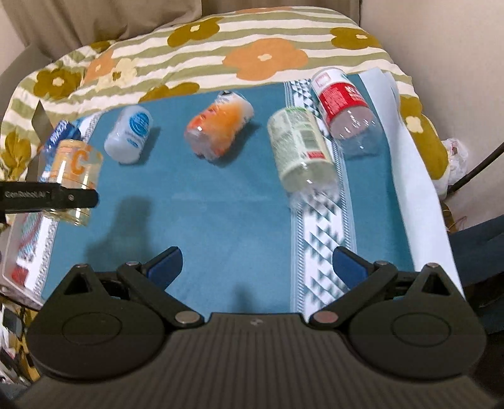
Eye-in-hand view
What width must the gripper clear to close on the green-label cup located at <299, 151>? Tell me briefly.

roughly 6 centimetres

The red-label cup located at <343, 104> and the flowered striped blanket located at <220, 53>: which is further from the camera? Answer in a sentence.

It would be the flowered striped blanket.

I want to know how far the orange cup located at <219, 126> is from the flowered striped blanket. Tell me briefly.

About 65 centimetres apart.

